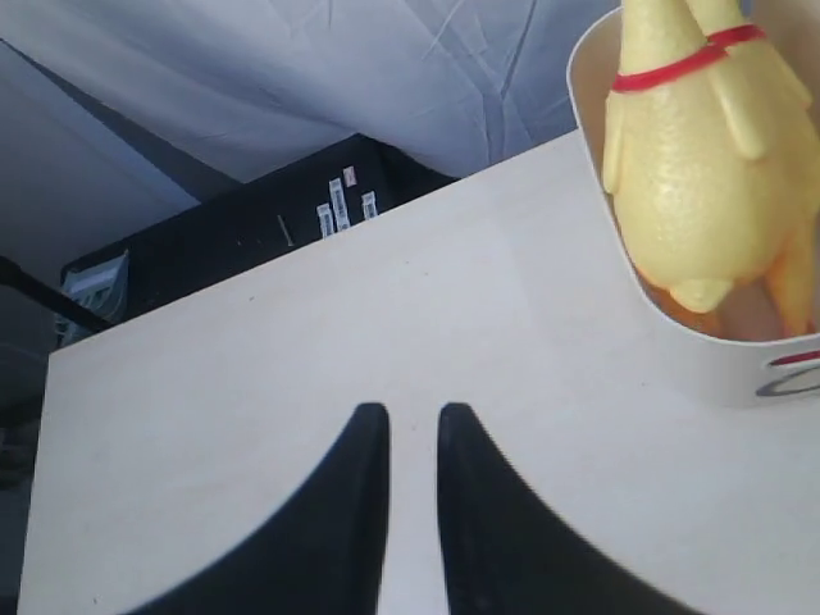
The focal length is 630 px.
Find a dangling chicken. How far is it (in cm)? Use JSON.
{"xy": [710, 214], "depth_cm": 29.2}
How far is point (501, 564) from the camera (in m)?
0.068
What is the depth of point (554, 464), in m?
0.437
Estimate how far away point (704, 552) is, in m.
0.383
